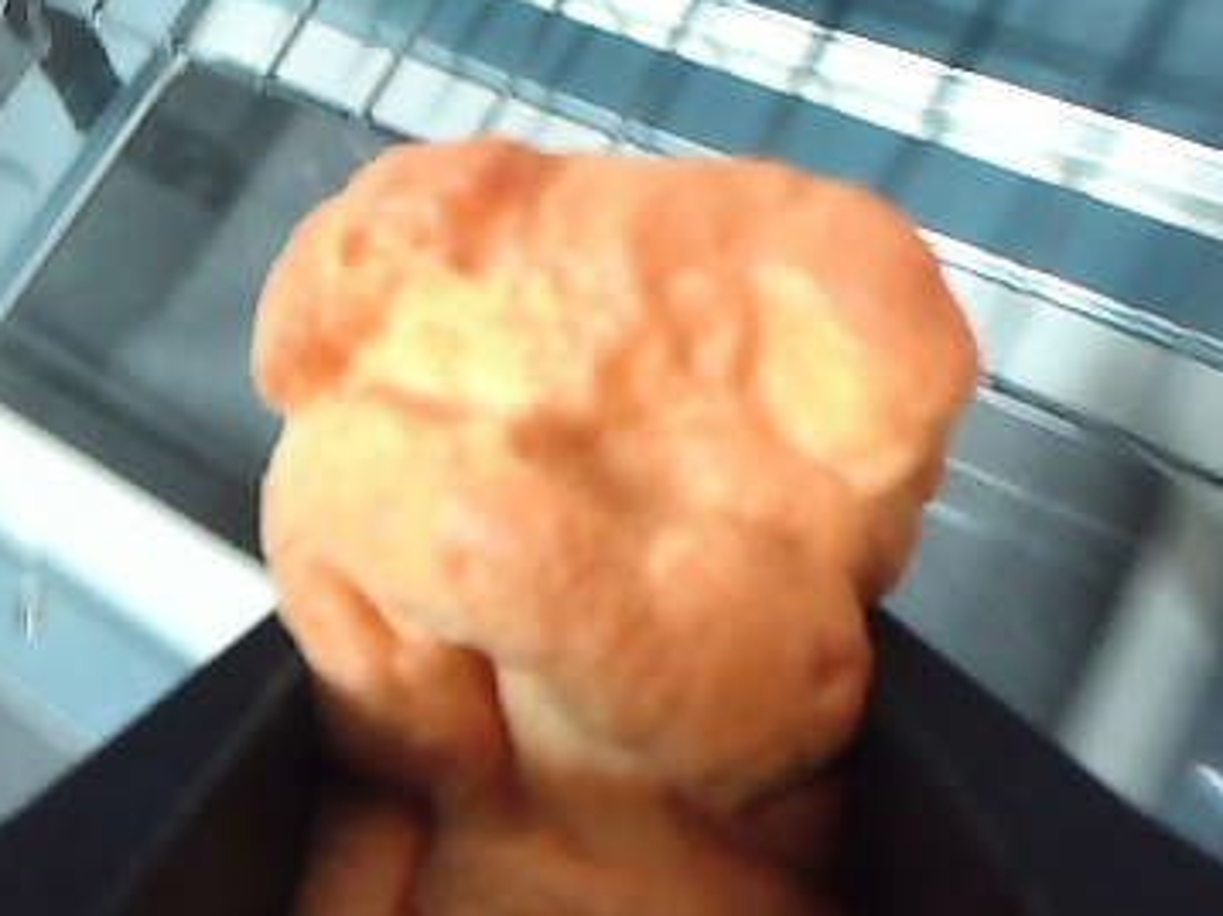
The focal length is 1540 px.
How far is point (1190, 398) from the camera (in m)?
0.28
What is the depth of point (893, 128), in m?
0.28
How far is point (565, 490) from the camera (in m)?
0.09
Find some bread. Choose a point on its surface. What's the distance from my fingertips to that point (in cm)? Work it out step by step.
Where the fingertips would meet: pixel (579, 631), depth ~ 12.3 cm
Bread: pixel (602, 473), depth ~ 9.6 cm
Ahead = object depth - fingertip depth = 9.6 - 12.3 = -2.7 cm
Right of the fingertips ~ 0.1 cm
Down from the fingertips ~ -1.6 cm
Total distance = sqrt(ahead**2 + right**2 + down**2) = sqrt((-2.7)**2 + 0.1**2 + (-1.6)**2) = 3.1 cm
